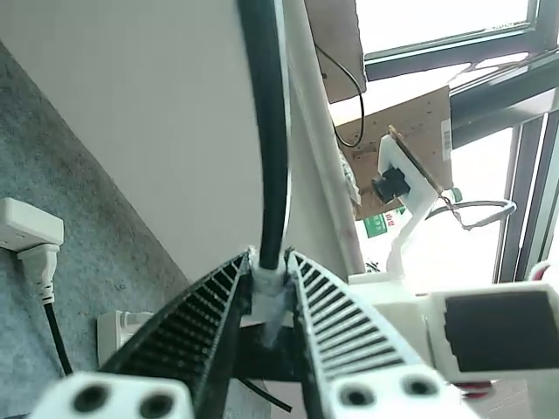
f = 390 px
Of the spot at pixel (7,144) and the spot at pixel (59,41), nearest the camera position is the spot at pixel (7,144).
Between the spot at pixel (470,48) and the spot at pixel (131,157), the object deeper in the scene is the spot at pixel (470,48).
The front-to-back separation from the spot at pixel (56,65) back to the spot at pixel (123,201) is 6 cm.
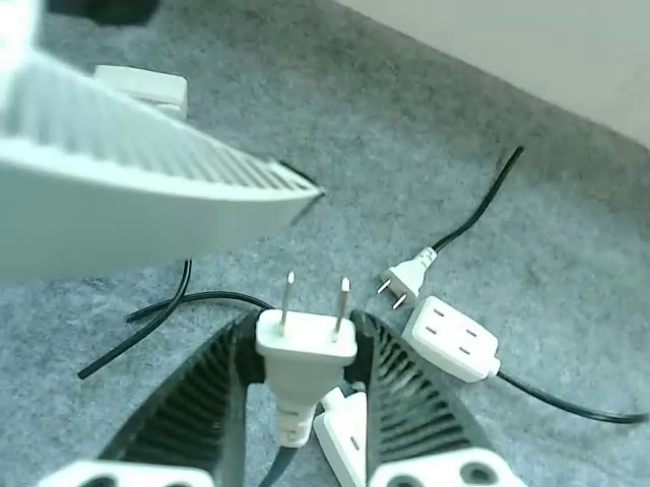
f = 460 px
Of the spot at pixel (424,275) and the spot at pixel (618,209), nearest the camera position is the spot at pixel (424,275).
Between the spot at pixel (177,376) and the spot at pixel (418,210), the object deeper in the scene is the spot at pixel (418,210).
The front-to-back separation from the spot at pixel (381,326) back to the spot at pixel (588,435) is 15 cm.
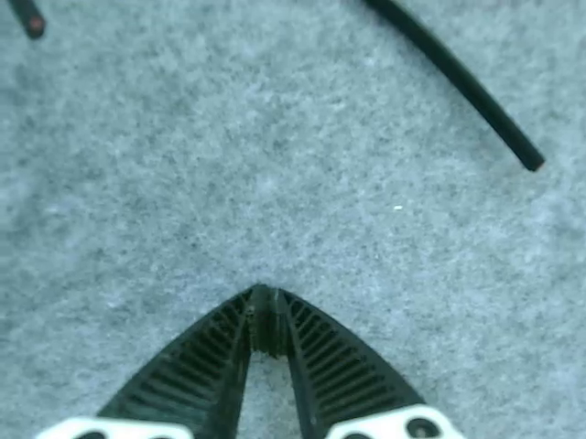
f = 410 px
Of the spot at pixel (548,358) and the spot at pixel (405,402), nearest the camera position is the spot at pixel (405,402).
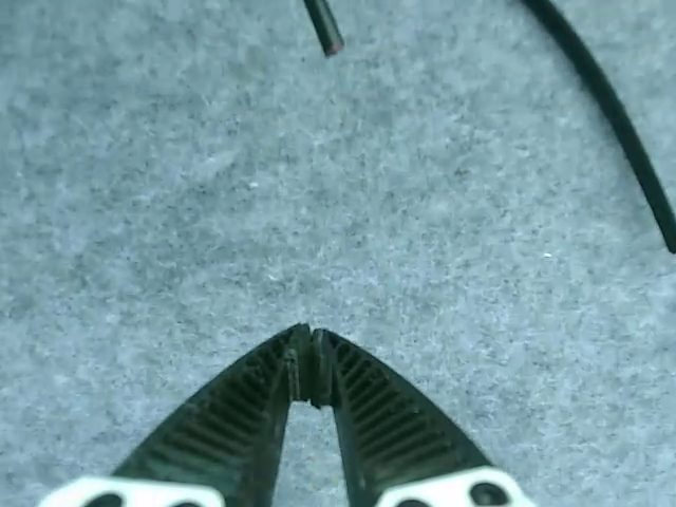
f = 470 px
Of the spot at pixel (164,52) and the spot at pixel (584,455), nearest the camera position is the spot at pixel (164,52).
